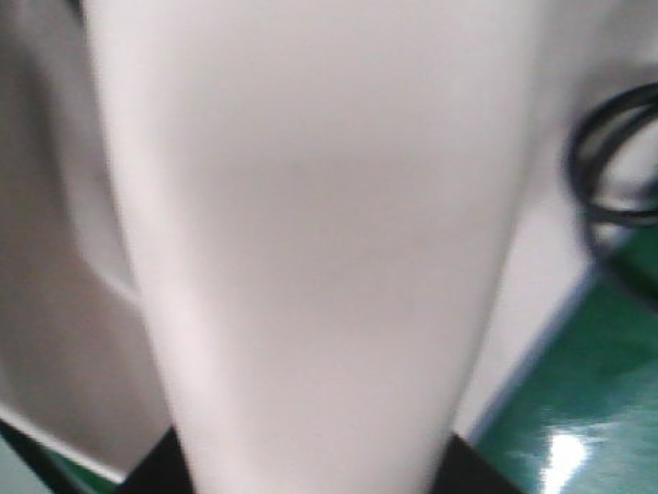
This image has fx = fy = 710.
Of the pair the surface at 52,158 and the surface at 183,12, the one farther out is the surface at 52,158.
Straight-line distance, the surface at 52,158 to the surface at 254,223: thirteen centimetres.
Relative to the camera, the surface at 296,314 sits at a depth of seven centimetres.
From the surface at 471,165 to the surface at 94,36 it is four centimetres.
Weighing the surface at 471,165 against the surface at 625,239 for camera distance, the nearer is the surface at 471,165.
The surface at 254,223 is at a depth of seven centimetres.
